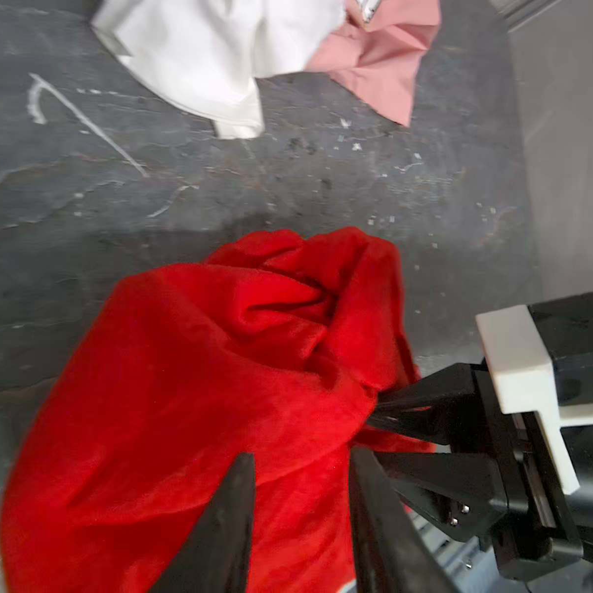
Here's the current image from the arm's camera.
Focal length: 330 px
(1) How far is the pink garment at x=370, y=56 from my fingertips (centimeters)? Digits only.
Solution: 36.1
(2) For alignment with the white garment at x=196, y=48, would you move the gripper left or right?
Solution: left
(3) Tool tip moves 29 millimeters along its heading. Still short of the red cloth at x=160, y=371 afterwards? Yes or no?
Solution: Yes.
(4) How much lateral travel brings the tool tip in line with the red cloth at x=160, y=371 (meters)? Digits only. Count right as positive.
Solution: -0.060
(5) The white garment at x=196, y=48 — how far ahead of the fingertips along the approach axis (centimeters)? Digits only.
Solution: 19.7
